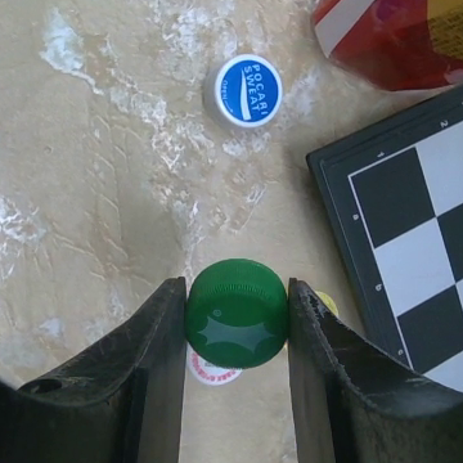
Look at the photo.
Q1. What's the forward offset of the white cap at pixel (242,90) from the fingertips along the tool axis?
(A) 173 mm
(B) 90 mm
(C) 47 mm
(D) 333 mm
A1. (B)

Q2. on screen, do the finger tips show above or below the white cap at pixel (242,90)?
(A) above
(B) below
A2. (B)

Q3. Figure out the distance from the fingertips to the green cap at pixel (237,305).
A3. 19 mm.

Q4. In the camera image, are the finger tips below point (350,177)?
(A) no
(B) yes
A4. (B)

